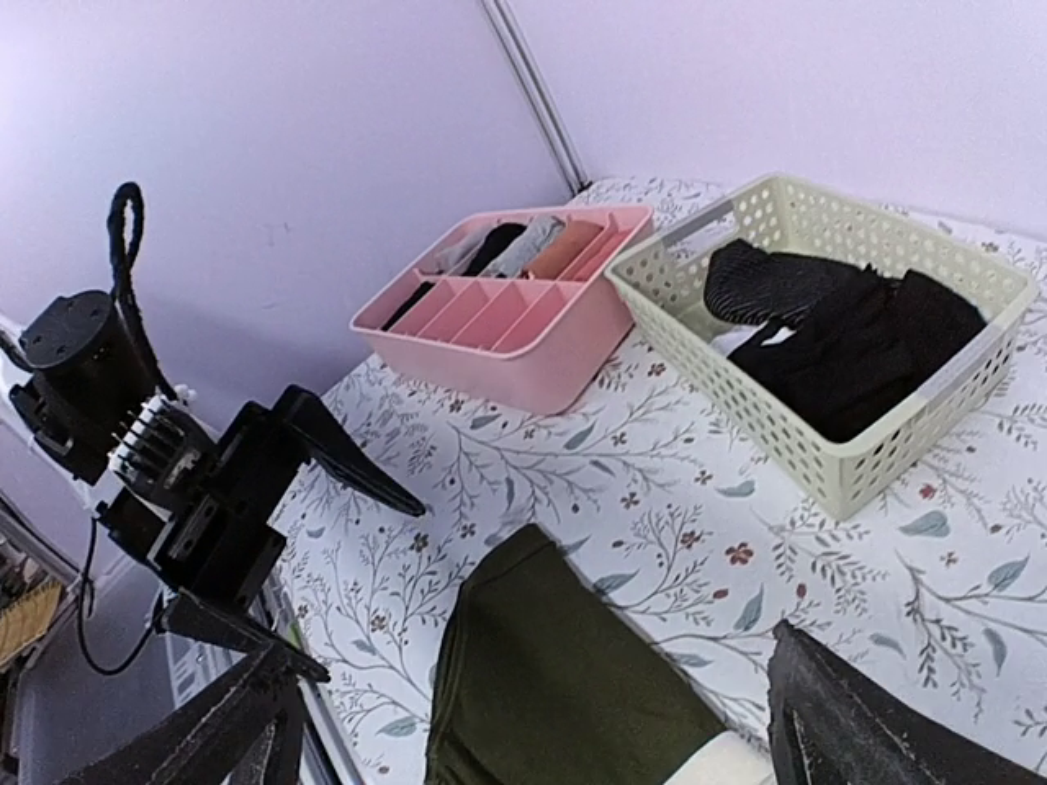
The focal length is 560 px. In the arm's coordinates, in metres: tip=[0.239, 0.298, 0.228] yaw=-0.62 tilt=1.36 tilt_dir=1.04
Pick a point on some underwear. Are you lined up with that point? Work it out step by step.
Underwear: at (565, 695)
Where the gripper would land if lowered vertically: below the picture
Error right in the picture: about -0.073 m
Error up in the picture: about 0.077 m
Picture right, in the arm's axes = (cos(yaw), sin(yaw)) = (cos(-0.62), sin(-0.62)) = (0.814, -0.581)
Picture up, in the arm's axes = (-sin(yaw), cos(yaw)) = (0.581, 0.814)
Move = error right * picture right + error up * picture up = -0.073 * (0.814, -0.581) + 0.077 * (0.581, 0.814) = (-0.015, 0.105) m
Target = tip + move = (0.239, 0.298) + (-0.015, 0.105) = (0.224, 0.403) m
Length of the move = sqrt((-0.015)^2 + 0.105^2) = 0.106 m
Lined up (within 0.02 m)? 0.106 >= 0.02, so no
